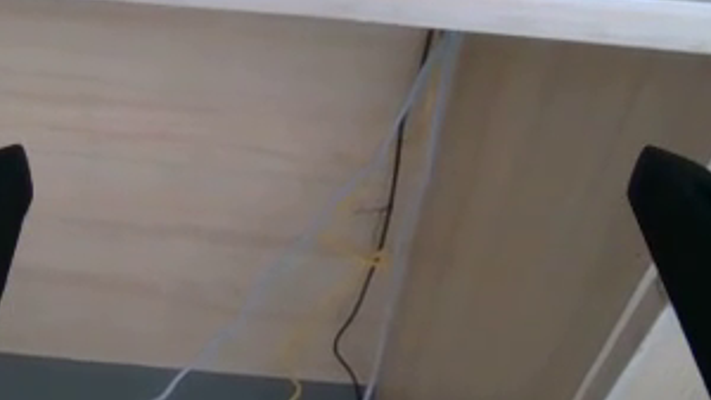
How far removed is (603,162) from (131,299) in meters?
0.767

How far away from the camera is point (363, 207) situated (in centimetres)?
92.2

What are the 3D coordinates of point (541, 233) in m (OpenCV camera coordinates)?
(0.116, 0.021, 0.505)

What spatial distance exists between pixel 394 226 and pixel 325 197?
0.095 meters

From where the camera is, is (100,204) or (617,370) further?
(100,204)

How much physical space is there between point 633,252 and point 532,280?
142mm

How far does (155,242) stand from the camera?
0.957 metres

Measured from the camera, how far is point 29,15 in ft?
2.411

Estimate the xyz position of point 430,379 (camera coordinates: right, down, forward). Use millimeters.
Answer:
(72, 181, 784)

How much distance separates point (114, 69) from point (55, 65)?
61 millimetres

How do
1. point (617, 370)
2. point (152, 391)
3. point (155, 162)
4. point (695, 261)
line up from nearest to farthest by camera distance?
point (695, 261) → point (617, 370) → point (155, 162) → point (152, 391)

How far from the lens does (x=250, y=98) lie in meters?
0.808

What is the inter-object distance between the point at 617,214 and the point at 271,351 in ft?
2.593

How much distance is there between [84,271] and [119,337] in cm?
14.6

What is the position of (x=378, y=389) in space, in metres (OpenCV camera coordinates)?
(0.028, 0.269, 1.102)

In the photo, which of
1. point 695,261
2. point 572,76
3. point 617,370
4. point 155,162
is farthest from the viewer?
point 155,162

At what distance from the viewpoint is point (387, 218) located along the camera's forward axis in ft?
3.066

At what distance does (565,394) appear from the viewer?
0.445 meters

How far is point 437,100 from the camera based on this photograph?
813 millimetres

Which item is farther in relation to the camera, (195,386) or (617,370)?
(195,386)

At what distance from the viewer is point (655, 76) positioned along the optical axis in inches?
14.71

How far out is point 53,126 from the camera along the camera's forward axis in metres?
0.824

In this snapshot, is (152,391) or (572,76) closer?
(572,76)
